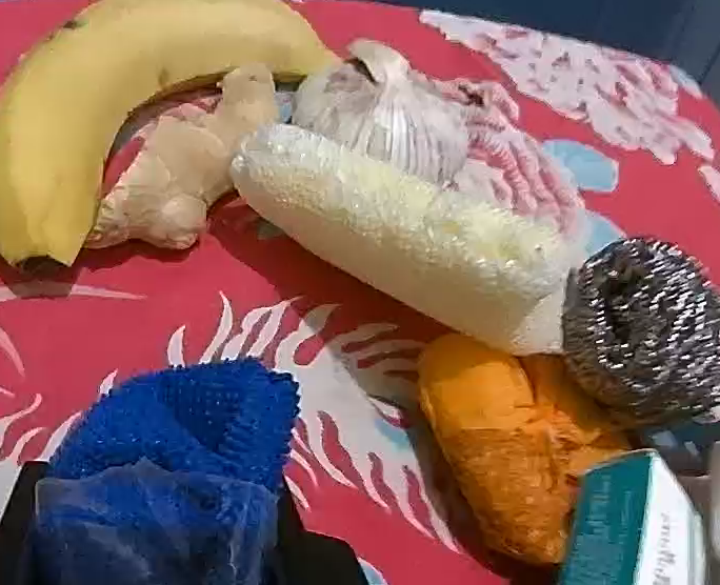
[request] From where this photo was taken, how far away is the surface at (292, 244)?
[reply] 0.179 meters
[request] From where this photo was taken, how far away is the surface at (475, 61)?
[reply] 0.283 meters
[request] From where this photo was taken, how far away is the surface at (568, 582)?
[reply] 0.119 meters
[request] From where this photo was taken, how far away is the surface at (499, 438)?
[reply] 0.133 meters
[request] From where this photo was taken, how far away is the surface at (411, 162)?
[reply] 0.180 meters
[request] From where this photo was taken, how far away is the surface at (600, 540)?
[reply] 0.122 meters
